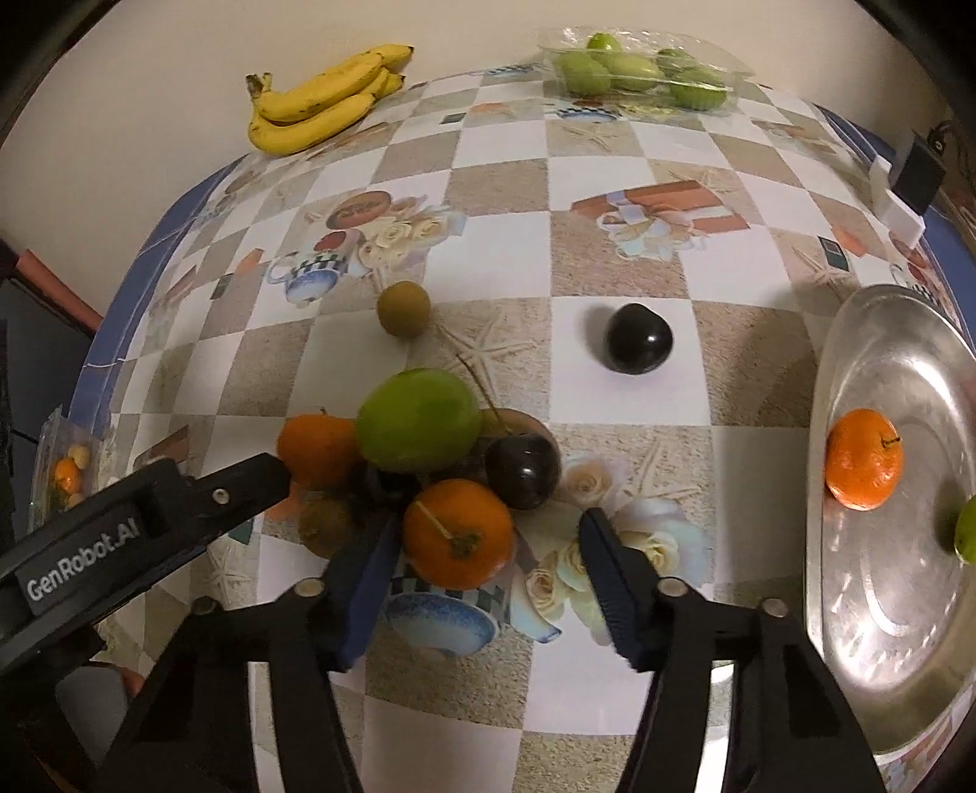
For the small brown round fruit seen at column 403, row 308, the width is 1 inch.
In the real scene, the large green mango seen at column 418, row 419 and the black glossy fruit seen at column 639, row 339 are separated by 3 inches, point to point.
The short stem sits 4 inches from the camera.
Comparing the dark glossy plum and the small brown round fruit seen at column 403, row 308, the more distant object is the small brown round fruit.
